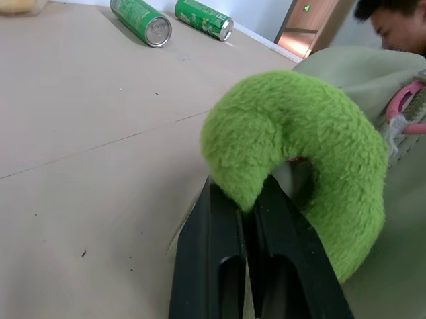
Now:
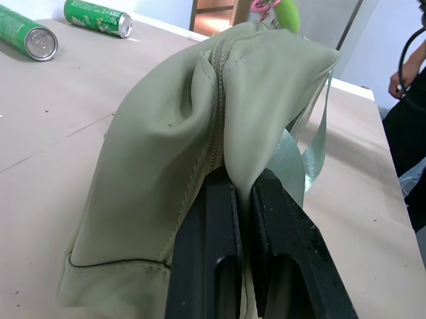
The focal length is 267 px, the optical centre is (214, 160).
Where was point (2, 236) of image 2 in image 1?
[118, 199]
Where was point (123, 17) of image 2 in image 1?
[227, 21]
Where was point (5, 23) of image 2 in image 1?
[133, 8]
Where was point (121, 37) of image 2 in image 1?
[220, 39]
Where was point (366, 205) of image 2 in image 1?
out of view
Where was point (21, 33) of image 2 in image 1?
[145, 20]
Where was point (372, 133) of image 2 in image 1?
out of view
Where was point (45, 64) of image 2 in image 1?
[156, 51]
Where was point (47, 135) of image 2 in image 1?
[156, 116]
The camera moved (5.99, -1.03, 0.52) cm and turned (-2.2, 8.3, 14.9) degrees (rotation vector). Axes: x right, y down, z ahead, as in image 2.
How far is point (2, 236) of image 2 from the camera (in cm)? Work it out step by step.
In image 1: (118, 199)
Lens distortion: too large to triangulate
Depth by eye ≈ 18.7 cm
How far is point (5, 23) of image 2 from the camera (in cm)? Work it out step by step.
In image 1: (133, 8)
Lens distortion: too large to triangulate
Depth by eye ≈ 40.3 cm
